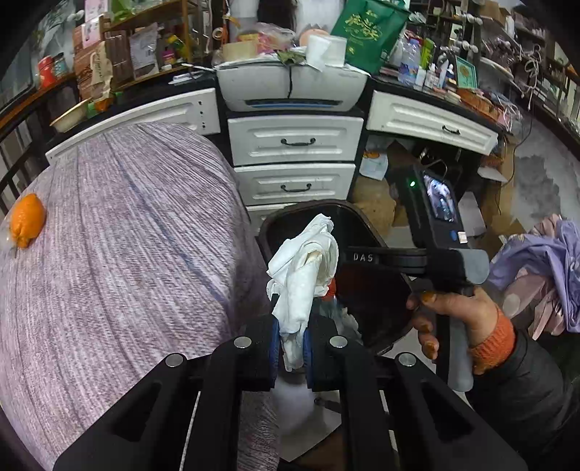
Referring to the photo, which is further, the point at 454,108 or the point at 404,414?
the point at 454,108

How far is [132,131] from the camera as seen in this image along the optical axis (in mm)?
330

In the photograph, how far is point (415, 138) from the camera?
0.714 meters

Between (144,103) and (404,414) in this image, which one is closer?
(404,414)

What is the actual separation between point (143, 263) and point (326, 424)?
801 millimetres

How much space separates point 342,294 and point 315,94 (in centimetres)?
55.8

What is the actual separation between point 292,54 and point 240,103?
202 millimetres

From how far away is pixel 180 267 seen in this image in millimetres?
153

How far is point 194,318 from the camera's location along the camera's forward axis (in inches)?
5.11

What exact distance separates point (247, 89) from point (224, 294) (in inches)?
22.05

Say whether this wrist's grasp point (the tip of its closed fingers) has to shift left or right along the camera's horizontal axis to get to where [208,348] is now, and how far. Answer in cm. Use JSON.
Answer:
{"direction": "left", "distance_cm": 5.0}

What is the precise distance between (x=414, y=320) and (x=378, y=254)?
0.240ft

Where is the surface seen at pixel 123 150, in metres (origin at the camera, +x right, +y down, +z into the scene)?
(-0.288, -0.159, 0.279)

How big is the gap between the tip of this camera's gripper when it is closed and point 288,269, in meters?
0.028

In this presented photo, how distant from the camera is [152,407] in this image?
43 mm

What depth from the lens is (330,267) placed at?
123 mm

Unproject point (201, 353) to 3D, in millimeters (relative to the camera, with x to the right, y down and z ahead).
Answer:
(-54, 67, 116)

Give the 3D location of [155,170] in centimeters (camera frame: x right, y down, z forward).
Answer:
(-17.1, -9.3, 23.3)

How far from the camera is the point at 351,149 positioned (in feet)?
2.324

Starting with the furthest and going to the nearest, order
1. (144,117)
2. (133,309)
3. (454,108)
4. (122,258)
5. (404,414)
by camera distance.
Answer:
1. (454,108)
2. (144,117)
3. (122,258)
4. (133,309)
5. (404,414)

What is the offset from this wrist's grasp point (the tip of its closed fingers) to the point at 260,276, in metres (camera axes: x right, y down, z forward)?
(-0.033, 0.002, 0.113)

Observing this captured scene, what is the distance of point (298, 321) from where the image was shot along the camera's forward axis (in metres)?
0.096

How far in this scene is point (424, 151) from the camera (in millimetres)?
1040

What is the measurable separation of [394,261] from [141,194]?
10.39 inches

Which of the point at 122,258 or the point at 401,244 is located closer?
the point at 122,258

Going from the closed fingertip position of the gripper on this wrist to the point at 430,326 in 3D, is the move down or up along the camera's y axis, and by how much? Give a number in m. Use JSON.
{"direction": "down", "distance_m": 0.040}

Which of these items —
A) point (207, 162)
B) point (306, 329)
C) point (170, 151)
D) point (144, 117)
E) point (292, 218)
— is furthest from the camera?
point (144, 117)
